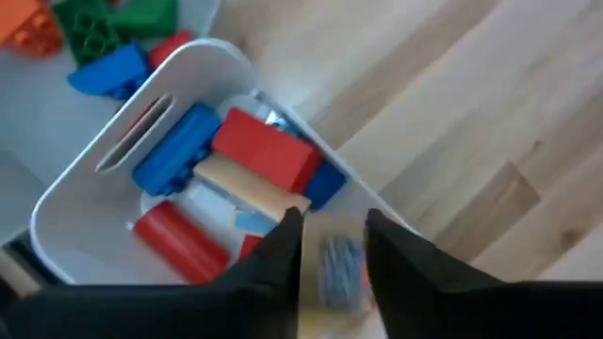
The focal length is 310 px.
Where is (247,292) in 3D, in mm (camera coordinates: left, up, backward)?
(7, -15, -38)

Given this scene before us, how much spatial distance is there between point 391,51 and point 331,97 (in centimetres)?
5.5

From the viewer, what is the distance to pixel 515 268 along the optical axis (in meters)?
0.231

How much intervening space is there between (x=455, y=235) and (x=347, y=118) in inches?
4.75

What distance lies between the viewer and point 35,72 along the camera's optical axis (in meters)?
0.218

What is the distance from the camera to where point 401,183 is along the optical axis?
8.93 inches

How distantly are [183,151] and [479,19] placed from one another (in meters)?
0.226

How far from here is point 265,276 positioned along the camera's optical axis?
6.1 centimetres

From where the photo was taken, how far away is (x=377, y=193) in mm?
227

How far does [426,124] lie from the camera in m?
0.224

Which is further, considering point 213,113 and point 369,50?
point 369,50

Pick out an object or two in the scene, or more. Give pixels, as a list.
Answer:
- blurred pale block [329, 264]

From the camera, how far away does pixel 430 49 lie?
0.723ft

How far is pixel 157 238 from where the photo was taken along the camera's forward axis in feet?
0.655

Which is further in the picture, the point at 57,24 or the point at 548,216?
the point at 548,216

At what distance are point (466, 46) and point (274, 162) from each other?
0.166m

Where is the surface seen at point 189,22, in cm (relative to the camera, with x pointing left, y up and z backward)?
(8.2, 10.7, -21.6)

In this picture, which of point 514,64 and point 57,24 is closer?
point 57,24
